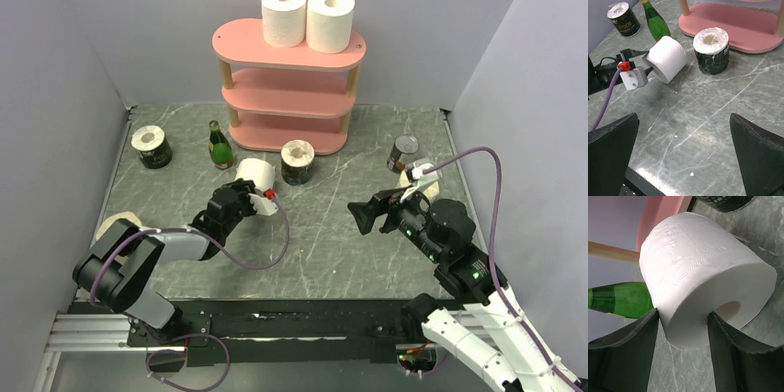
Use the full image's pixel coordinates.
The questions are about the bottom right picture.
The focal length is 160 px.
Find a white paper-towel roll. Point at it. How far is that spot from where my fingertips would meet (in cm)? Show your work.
Where the fingertips would meet: pixel (683, 314), depth ≈ 14.9 cm
White paper-towel roll: pixel (702, 273), depth ≈ 10.7 cm
Forward = object depth − fingertip depth = 10.7 − 14.9 = -4.2 cm
Right of the fingertips ≈ 1.5 cm
Down from the fingertips ≈ -3.2 cm
Distance = √(forward² + right² + down²) = √((-4.2)² + 1.5² + (-3.2)²) = 5.5 cm
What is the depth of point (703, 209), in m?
0.27
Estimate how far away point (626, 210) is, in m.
0.44
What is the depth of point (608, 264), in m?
0.50
